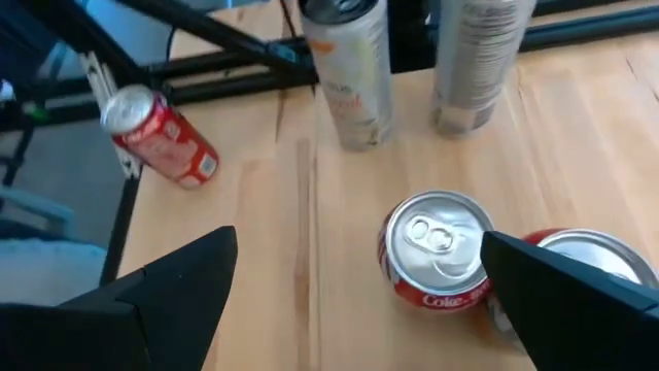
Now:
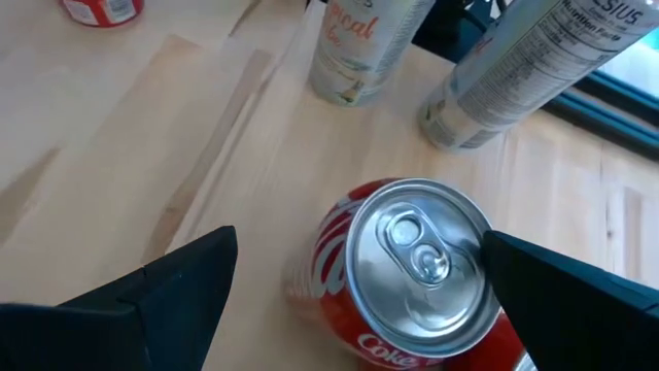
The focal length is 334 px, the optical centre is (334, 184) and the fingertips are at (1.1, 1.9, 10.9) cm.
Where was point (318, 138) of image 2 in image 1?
[368, 180]
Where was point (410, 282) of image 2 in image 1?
[433, 257]
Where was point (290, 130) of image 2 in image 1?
[346, 185]
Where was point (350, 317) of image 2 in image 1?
[412, 291]
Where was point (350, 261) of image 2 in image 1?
[395, 260]
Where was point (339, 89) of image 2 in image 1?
[364, 140]
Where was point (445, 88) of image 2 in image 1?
[435, 97]
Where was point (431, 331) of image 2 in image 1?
[463, 276]
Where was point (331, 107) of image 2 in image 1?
[365, 154]
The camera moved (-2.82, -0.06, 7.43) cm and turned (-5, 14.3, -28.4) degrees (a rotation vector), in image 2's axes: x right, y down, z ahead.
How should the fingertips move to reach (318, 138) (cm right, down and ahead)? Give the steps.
Same point in image 1: (368, 180)
Lens distortion: small
Without the rotation = (368, 180) rotated by (5, -14.3, 28.4) degrees = (292, 148)
Parallax in x = 292 − 318 = -26 px
Pixels from centre = 292 − 334 = -42 px
Depth = (focal length × move right − pixels from centre × move ahead) / parallax = (334 × (-2.82) − (-42) × 7.43) / (-26) = (-941.88 − (-312.06)) / (-26) = -629.82 / (-26) = 24.2 cm
Right of the camera = (x − centre x) × depth / focal length = (318 − 334) × 24.2 / 334 = -1.2 cm
Down from the camera = (y − centre y) × depth / focal length = (138 − 184) × 24.2 / 334 = -3.3 cm
From the fingertips = (right, down, depth) − fingertips = (-1.2, -3.3, 24.2) − (1.1, 1.9, 10.9) = (-2.3, -5.2, 13.3) cm
Between the fingers? no
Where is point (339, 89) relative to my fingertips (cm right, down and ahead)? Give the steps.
Same point in image 1: (364, 140)
Lens distortion: small
Without the rotation = (364, 140) rotated by (5, -14.3, 28.4) degrees = (308, 110)
Parallax in x = 308 − 339 = -31 px
Pixels from centre = 308 − 334 = -26 px
Depth = (focal length × move right − pixels from centre × move ahead) / parallax = (334 × (-2.82) − (-26) × 7.43) / (-31) = (-941.88 − (-193.18)) / (-31) = -748.7 / (-31) = 24.2 cm
Right of the camera = (x − centre x) × depth / focal length = (339 − 334) × 24.2 / 334 = 0.4 cm
Down from the camera = (y − centre y) × depth / focal length = (89 − 184) × 24.2 / 334 = -6.9 cm
From the fingertips = (right, down, depth) − fingertips = (0.4, -6.9, 24.2) − (1.1, 1.9, 10.9) = (-0.7, -8.8, 13.3) cm
Between the fingers? no
